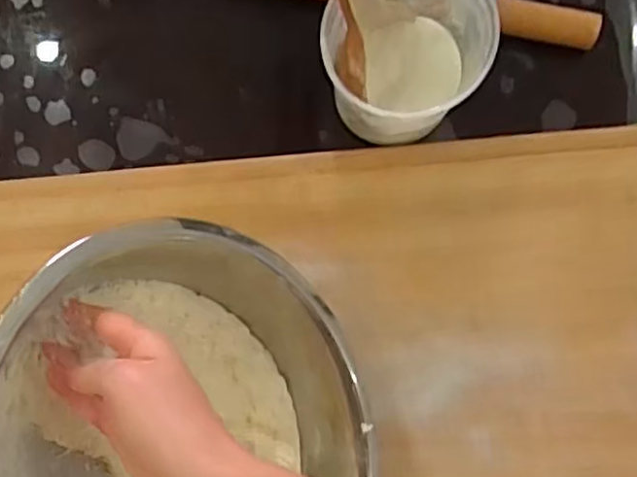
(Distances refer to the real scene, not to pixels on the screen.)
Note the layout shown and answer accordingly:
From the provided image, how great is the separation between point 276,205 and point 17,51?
0.284 m

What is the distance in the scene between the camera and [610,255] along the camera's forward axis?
0.567 metres

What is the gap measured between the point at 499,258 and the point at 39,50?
438 millimetres

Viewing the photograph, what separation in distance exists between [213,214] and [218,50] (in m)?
0.154

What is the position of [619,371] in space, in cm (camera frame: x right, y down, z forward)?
(22.7, 10.6, 55.4)

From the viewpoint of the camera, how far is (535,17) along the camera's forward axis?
58.7 centimetres

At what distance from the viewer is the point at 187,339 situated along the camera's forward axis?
47.1cm

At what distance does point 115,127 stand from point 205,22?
4.81 inches

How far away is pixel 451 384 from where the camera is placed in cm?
54.2

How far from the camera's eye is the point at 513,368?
1.813 ft

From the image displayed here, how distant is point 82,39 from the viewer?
24.15 inches

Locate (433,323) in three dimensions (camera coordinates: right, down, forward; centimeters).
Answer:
(8.6, 6.9, 54.4)

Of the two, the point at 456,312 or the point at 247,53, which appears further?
the point at 247,53

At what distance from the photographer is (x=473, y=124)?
0.612 metres

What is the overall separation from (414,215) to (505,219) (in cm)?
7.0

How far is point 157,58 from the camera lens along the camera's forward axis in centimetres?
61.1

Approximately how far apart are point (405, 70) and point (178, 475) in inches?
15.28

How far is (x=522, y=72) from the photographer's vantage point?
617 mm

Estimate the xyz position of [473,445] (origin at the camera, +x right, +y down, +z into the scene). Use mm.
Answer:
(118, 164, 536)
